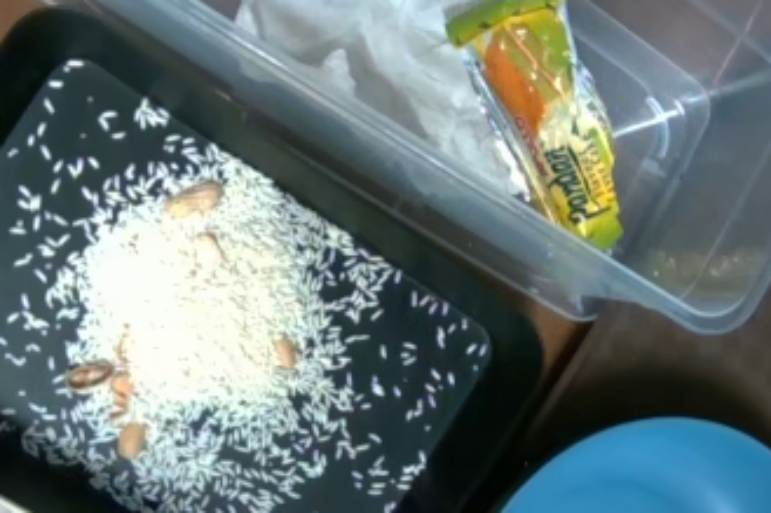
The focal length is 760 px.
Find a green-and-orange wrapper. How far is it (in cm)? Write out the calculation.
Location: (512, 36)
Endpoints: (500, 140), (600, 106)
Apparent size = sqrt((600 - 500)^2 + (140 - 106)^2) = 106 px
Actual size: about 4.9 cm
Depth = focal length * actual size / apparent size = 760 * 4.9 / 106 = 35.1 cm
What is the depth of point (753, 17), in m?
0.308
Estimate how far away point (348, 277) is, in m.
0.369
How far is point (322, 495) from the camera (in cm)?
37.5
